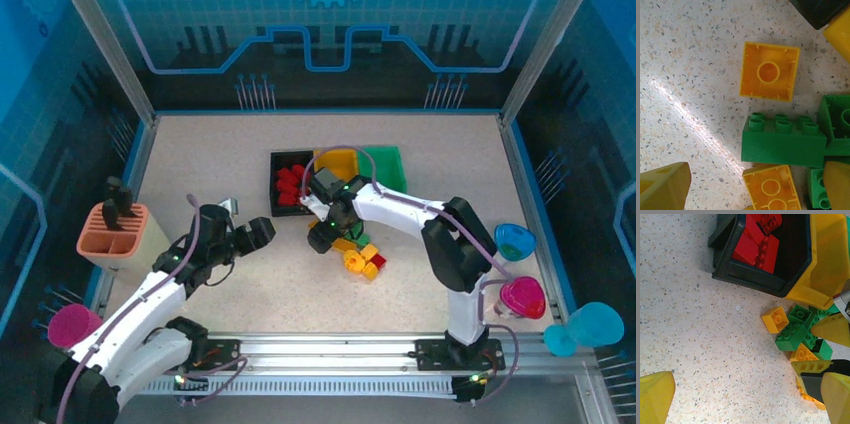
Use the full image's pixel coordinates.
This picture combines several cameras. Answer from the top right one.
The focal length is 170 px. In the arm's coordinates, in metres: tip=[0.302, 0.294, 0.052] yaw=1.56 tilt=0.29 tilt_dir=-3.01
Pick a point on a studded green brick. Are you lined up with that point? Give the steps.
Studded green brick: pixel (783, 140)
Going straight down, the gripper lands at: (756, 163)
Offset right in the picture ≈ 0.016 m
Offset up in the picture ≈ 0.014 m
Picture right, in the arm's axes = (cos(yaw), sin(yaw)) = (cos(1.56), sin(1.56)) = (0.011, 1.000)
Picture up, in the arm's axes = (-sin(yaw), cos(yaw)) = (-1.000, 0.011)
Move = offset right × picture right + offset up × picture up = 0.016 × (0.011, 1.000) + 0.014 × (-1.000, 0.011) = (-0.014, 0.016) m
Target = tip + move = (0.302, 0.294) + (-0.014, 0.016) = (0.288, 0.310) m
Distance to move = √((-0.014)² + 0.016²) = 0.021 m
Lined up (within 0.02 m)? 0.021 ≥ 0.02, so no
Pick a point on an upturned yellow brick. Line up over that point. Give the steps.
Upturned yellow brick: pixel (768, 71)
Going straight down, the gripper lands at: (756, 163)
Offset right in the picture ≈ 0.007 m
Offset up in the picture ≈ 0.053 m
Picture right, in the arm's axes = (cos(yaw), sin(yaw)) = (cos(1.56), sin(1.56)) = (0.011, 1.000)
Picture up, in the arm's axes = (-sin(yaw), cos(yaw)) = (-1.000, 0.011)
Move = offset right × picture right + offset up × picture up = 0.007 × (0.011, 1.000) + 0.053 × (-1.000, 0.011) = (-0.053, 0.008) m
Target = tip + move = (0.302, 0.294) + (-0.053, 0.008) = (0.249, 0.302) m
Distance to move = √((-0.053)² + 0.008²) = 0.054 m
Lined up already (within 0.02 m)? 0.054 ≥ 0.02, so no
